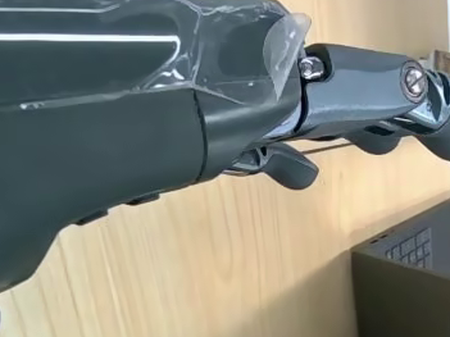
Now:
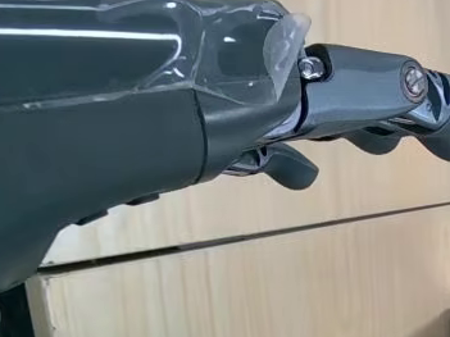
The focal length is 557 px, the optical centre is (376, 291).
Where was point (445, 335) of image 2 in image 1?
[342, 276]
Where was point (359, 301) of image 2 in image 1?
[241, 250]
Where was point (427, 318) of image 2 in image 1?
[321, 261]
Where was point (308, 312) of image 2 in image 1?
[181, 264]
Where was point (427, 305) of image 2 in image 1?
[321, 249]
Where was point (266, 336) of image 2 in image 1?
[133, 291]
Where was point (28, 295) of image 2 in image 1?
out of view
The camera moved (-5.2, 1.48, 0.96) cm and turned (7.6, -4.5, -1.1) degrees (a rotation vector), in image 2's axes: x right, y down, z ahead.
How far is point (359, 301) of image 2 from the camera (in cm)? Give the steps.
In image 1: (241, 250)
Lens distortion: small
Corrected for the turn = (241, 250) rotated by (-7.6, 4.5, 1.1) degrees = (287, 322)
Shift in x = 287 - 359 = -72 px
Pixels from centre = 287 - 376 = -89 px
Depth = (focal length * move right - pixels from centre * move ahead) / shift = (557 * (-5.2) - (-89) * 0.96) / (-72) = (-2896.4 - (-85.44)) / (-72) = -2810.96 / (-72) = 39.0 cm
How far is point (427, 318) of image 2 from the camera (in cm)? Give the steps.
In image 1: (321, 261)
Lens distortion: small
Corrected for the turn = (321, 261) rotated by (-7.6, 4.5, 1.1) degrees = (365, 334)
Shift in x = 365 - 427 = -62 px
Pixels from centre = 365 - 376 = -11 px
Depth = (focal length * move right - pixels from centre * move ahead) / shift = (557 * (-5.2) - (-11) * 0.96) / (-62) = (-2896.4 - (-10.56)) / (-62) = -2885.84 / (-62) = 46.5 cm
